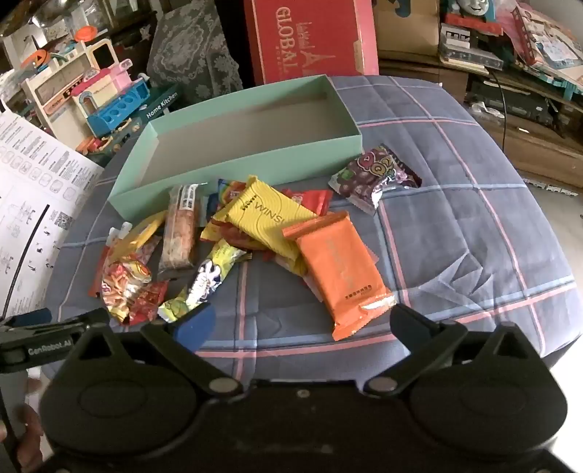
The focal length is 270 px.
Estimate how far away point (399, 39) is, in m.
0.592
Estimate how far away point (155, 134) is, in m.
0.488
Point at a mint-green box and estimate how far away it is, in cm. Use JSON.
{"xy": [288, 130], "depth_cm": 43.9}
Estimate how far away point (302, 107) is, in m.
0.480
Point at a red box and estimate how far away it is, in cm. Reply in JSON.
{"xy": [298, 38], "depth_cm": 56.8}
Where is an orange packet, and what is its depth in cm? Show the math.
Location: (341, 265)
Edge pixels: (316, 218), (366, 323)
Apparent span = sqrt((366 - 316)**2 + (323 - 218)**2) = 116 px
True span ~ 11.3 cm
Distance from the camera = focal length * true span / apparent span = 270 * 11.3 / 116 = 26.3 cm
